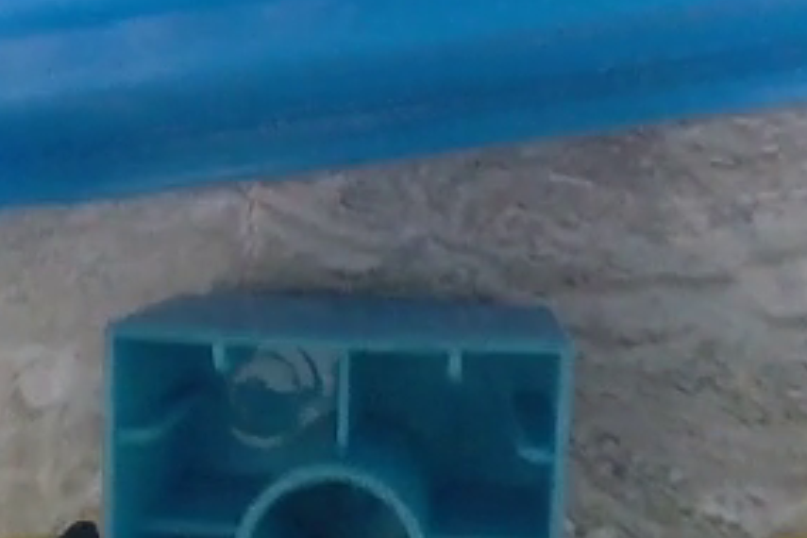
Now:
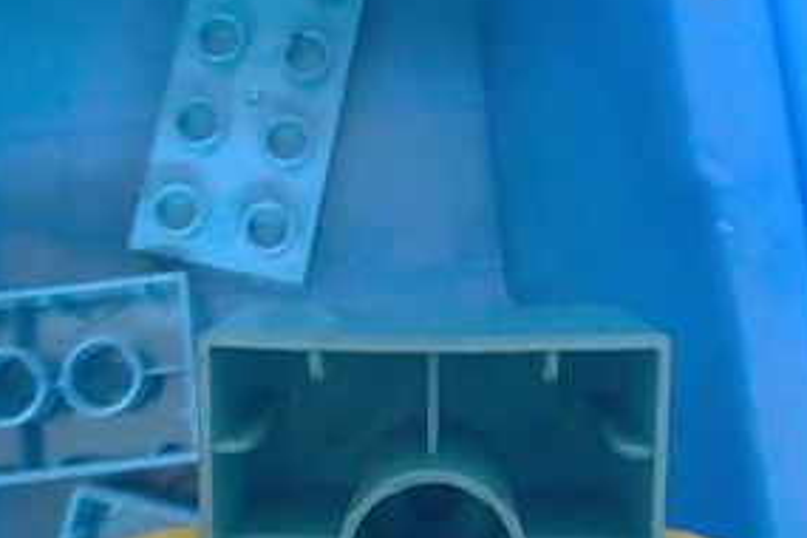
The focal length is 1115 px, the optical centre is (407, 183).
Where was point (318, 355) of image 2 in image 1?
moved
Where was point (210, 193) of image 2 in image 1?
out of view
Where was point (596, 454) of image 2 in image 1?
on the gripper
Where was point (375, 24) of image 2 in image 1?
out of view
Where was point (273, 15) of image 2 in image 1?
out of view
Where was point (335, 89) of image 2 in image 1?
out of view
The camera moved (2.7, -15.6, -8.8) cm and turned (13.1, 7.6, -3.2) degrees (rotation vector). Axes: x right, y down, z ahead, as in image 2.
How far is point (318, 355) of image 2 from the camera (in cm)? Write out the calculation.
In image 1: it moved, so can't triangulate
Depth by eye ≈ 7.2 cm
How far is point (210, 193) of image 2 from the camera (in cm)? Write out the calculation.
In image 1: out of view, so can't triangulate
Depth by eye ≈ 20.2 cm
